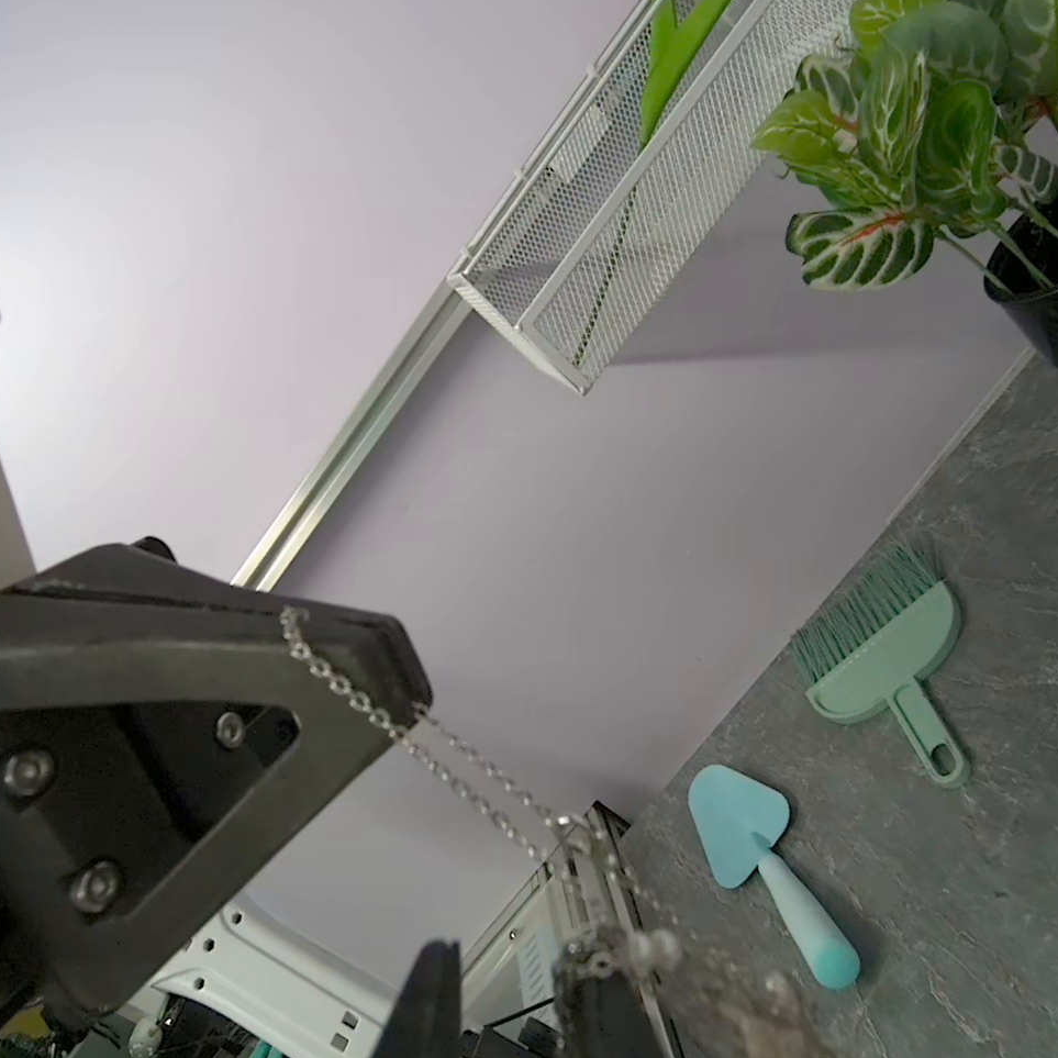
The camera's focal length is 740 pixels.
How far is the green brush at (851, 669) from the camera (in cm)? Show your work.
Physical span ≈ 9.9 cm
Endpoints: (803, 672), (940, 665)
Span in pixels = √((940 - 803)² + (672 - 665)²) = 137 px
Depth = focal length · physical span / span in pixels = 740 · 9.9 / 137 = 53.5 cm
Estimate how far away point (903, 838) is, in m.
0.431
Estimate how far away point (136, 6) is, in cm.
50.2
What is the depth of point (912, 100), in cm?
30.5
